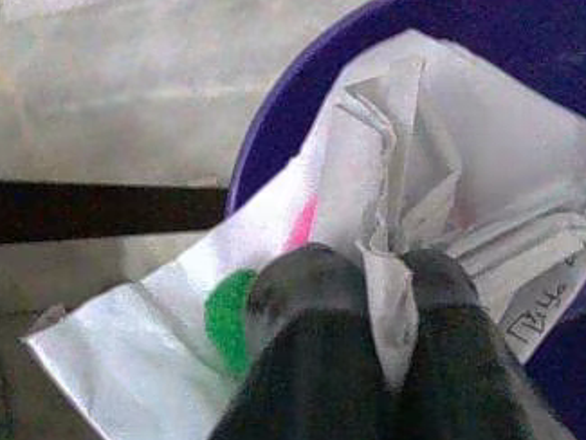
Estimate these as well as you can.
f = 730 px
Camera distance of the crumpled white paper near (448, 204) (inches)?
4.4 inches
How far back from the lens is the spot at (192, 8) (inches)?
28.8 inches
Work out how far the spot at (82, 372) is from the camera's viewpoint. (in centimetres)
11.3 centimetres
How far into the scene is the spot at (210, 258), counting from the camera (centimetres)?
11.7 centimetres
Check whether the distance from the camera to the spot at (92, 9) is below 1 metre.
Yes
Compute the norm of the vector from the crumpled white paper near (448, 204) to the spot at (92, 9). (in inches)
29.4 inches
